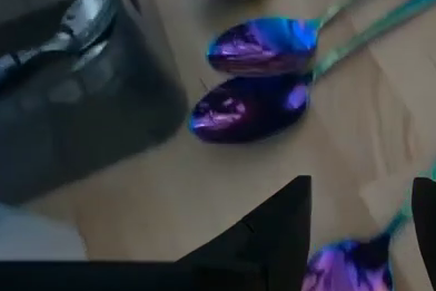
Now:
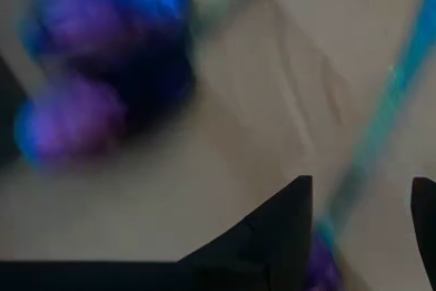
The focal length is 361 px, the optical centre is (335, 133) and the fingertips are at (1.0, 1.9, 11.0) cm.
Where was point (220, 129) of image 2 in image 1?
[318, 149]
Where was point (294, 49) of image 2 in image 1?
[384, 101]
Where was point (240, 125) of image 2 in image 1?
[334, 149]
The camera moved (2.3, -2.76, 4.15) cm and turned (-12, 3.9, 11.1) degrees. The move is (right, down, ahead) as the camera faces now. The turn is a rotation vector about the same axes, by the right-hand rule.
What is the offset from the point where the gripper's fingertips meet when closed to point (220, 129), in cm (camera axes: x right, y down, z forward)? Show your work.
In image 1: (318, 149)
Lens distortion: small
With the camera's turn undone = (318, 149) rotated by (12, -3.9, -11.1) degrees = (289, 79)
Parallax in x = 289 - 220 = 69 px
Pixels from centre = 289 - 335 = -46 px
Depth = (focal length * move right - pixels from centre * move ahead) / parallax = (361 * 2.3 - (-46) * 4.15) / 69 = (830.3 - (-190.9)) / 69 = 1021.2 / 69 = 14.8 cm
Right of the camera = (x - centre x) * depth / focal length = (220 - 335) * 14.8 / 361 = -4.7 cm
Down from the camera = (y - centre y) * depth / focal length = (129 - 133) * 14.8 / 361 = -0.2 cm
From the fingertips = (right, down, depth) - fingertips = (-4.7, -0.2, 14.8) - (1.0, 1.9, 11.0) = (-5.7, -2.1, 3.8) cm
Would closing now pinch that exact spot? no
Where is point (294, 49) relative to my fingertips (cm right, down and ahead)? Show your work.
In image 1: (384, 101)
Lens distortion: small
With the camera's turn undone = (384, 101) rotated by (12, -3.9, -11.1) degrees = (346, 16)
Parallax in x = 346 - 294 = 52 px
Pixels from centre = 346 - 335 = 11 px
Depth = (focal length * move right - pixels from centre * move ahead) / parallax = (361 * 2.3 - 11 * 4.15) / 52 = (830.3 - 45.65) / 52 = 784.65 / 52 = 15.1 cm
Right of the camera = (x - centre x) * depth / focal length = (294 - 335) * 15.1 / 361 = -1.7 cm
Down from the camera = (y - centre y) * depth / focal length = (49 - 133) * 15.1 / 361 = -3.5 cm
From the fingertips = (right, down, depth) - fingertips = (-1.7, -3.5, 15.1) - (1.0, 1.9, 11.0) = (-2.7, -5.4, 4.1) cm
Would closing now pinch that exact spot? no
